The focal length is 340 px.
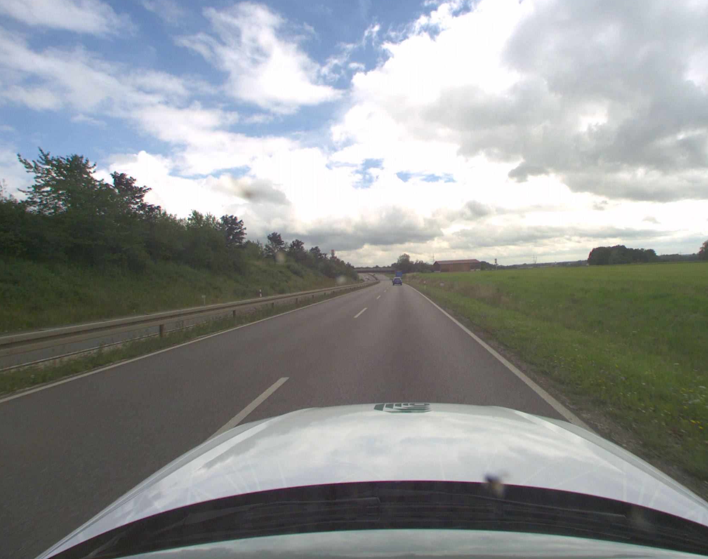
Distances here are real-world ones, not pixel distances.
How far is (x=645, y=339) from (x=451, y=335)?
14.7 feet

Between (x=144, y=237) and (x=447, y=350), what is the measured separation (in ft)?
125

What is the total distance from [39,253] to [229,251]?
27768 millimetres

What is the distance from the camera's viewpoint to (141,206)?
36937 mm

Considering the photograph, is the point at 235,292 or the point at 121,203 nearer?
the point at 121,203

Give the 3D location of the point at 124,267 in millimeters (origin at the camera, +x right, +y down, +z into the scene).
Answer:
(-19659, -1022, 32651)

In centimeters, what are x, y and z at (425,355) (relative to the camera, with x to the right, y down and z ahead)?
(140, 144, 639)

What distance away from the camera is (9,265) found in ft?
79.4

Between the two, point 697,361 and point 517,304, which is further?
point 517,304

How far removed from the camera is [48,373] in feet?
21.7

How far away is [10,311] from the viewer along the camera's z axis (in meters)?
20.5

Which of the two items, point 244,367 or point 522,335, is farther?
point 522,335

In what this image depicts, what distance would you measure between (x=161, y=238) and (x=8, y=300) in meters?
18.3

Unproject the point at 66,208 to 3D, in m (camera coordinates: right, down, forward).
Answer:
(-19.57, -4.84, 26.33)

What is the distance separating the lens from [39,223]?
25.7 m

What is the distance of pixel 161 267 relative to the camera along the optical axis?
38416 mm

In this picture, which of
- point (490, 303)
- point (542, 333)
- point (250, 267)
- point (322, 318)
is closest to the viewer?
point (542, 333)

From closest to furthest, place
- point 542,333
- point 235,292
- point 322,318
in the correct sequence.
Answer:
1. point 542,333
2. point 322,318
3. point 235,292

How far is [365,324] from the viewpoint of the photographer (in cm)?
1106

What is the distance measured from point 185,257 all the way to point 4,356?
1584 inches

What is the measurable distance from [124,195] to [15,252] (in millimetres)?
8722

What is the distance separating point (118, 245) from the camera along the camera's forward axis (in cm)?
3299

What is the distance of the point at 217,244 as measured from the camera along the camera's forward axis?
49480mm
